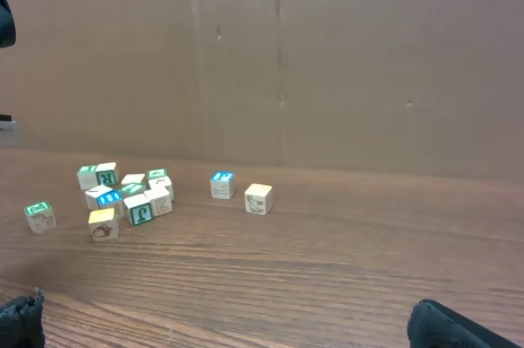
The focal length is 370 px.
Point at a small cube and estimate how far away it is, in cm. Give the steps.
Pixel: (258, 193)
Edges: (258, 184), (258, 214)
Span in pixels = 214 - 184 = 30 px
True span ≈ 4.0 cm
Distance from the camera = focal length × true span / span in pixels = 370 × 4.0 / 30 = 49.3 cm
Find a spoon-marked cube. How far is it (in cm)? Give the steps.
Pixel: (138, 205)
Edges: (135, 195), (142, 223)
Span in pixels = √((142 - 135)² + (223 - 195)²) = 29 px
True span ≈ 3.9 cm
Distance from the camera = focal length × true span / span in pixels = 370 × 3.9 / 29 = 49.8 cm
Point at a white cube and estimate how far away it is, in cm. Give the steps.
Pixel: (103, 217)
Edges: (101, 210), (106, 239)
Span in pixels = √((106 - 101)² + (239 - 210)²) = 29 px
True span ≈ 3.8 cm
Distance from the camera = focal length × true span / span in pixels = 370 × 3.8 / 29 = 48.5 cm
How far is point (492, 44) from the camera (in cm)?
47.3
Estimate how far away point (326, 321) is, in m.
0.326
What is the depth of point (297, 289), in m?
0.366
